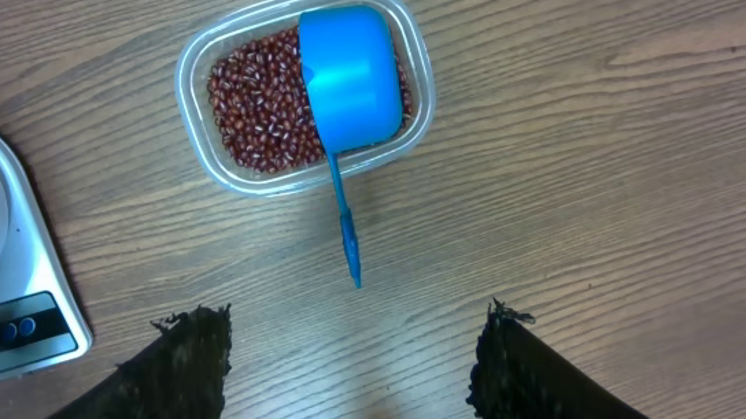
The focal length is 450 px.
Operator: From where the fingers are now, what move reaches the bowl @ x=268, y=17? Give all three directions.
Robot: 6.0 centimetres left, 4.3 centimetres up, 22.4 centimetres forward.
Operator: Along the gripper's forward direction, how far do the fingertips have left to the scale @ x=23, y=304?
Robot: 19.0 centimetres.
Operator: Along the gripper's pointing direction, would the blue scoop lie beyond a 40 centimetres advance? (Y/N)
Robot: N.
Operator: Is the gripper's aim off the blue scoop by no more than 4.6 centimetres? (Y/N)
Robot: Y.
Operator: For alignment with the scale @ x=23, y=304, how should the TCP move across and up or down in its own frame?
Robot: 25.7 centimetres left, 16.2 centimetres down.
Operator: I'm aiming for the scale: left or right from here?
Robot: Left.
